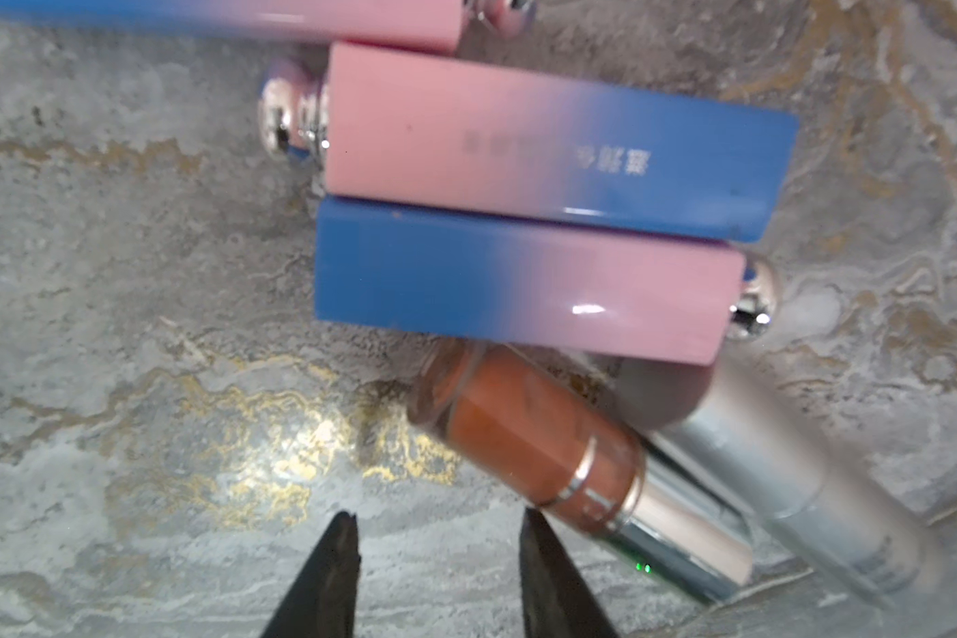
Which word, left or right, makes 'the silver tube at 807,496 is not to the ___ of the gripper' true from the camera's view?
left

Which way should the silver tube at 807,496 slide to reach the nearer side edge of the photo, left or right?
right

